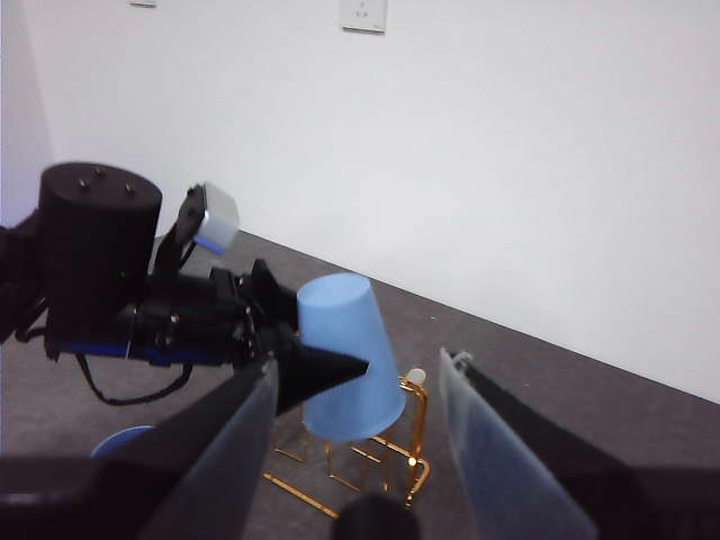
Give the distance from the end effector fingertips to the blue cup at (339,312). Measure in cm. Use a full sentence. The blue cup at (339,312) is located 20.7 cm from the end effector's fingertips.
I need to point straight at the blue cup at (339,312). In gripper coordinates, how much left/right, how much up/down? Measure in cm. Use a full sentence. The sideways and vertical offset from the gripper's axis to the blue cup at (339,312) is 2.0 cm to the left and 7.4 cm down.
